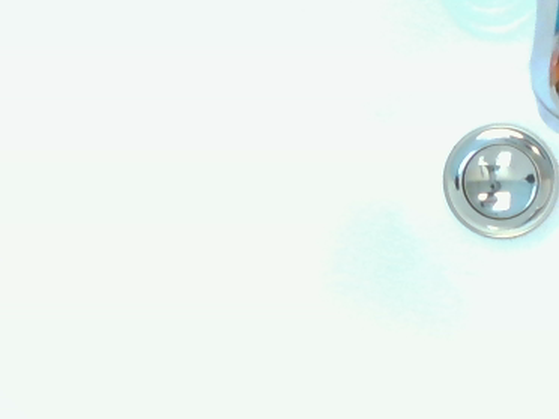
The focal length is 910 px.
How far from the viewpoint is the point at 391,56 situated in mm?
525

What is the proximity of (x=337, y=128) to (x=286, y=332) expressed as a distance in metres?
0.121

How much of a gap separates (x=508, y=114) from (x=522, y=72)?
2.6 centimetres

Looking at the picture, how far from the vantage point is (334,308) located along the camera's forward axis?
513 mm

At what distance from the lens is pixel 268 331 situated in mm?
516

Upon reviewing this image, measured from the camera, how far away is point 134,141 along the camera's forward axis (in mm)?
537

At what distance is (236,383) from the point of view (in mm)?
515

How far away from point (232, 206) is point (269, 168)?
0.100 ft

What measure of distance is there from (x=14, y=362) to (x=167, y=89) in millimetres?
179

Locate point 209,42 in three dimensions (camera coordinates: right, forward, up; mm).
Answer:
(-40, 538, 97)

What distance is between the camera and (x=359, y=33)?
20.78 inches

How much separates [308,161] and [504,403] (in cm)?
17.5

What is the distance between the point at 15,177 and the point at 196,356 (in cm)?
14.7

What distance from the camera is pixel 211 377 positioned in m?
0.517

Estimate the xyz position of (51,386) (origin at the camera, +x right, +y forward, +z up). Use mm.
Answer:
(-128, 528, -101)

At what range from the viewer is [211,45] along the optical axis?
53.8 centimetres

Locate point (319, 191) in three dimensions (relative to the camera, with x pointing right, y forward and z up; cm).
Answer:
(2.3, 52.1, 1.0)

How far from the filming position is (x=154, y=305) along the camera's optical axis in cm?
52.6
